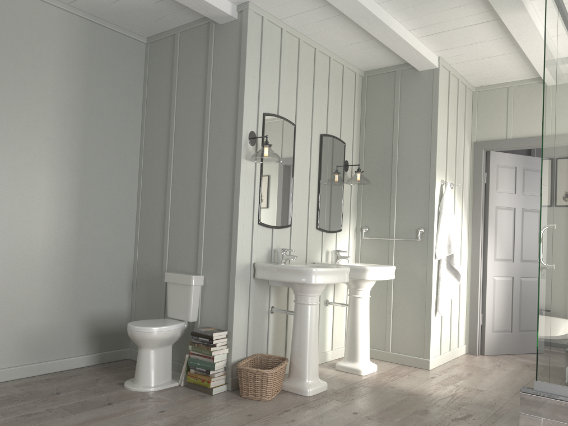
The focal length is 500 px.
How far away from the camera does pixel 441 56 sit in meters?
4.56

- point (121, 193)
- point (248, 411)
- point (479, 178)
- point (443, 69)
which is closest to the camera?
point (248, 411)

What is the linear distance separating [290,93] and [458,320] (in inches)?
112

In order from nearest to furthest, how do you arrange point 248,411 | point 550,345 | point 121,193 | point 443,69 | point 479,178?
point 550,345 < point 248,411 < point 121,193 < point 443,69 < point 479,178

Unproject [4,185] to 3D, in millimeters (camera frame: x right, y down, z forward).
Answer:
(-1928, -191, 3297)

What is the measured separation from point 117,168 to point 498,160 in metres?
3.84

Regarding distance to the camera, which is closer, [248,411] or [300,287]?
[248,411]

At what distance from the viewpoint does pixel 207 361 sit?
3351 millimetres

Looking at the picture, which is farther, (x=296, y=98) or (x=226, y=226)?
(x=296, y=98)

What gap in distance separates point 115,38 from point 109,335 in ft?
8.05

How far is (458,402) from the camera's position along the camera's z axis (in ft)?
11.6

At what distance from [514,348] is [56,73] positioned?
5.09m

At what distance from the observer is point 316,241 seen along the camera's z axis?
434 cm

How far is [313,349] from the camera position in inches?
139

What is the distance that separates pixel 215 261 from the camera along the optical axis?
3613 millimetres

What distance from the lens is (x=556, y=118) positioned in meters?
2.32

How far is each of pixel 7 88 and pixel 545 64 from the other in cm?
325

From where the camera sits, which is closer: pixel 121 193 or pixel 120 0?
pixel 120 0

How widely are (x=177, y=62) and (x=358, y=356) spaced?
2.85m

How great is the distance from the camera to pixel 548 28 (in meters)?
2.36

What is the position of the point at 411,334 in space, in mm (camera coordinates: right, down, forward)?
(1142, 1096, 4537)

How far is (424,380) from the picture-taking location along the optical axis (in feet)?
13.3

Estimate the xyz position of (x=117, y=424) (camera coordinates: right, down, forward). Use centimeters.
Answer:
(-93, 118, 269)
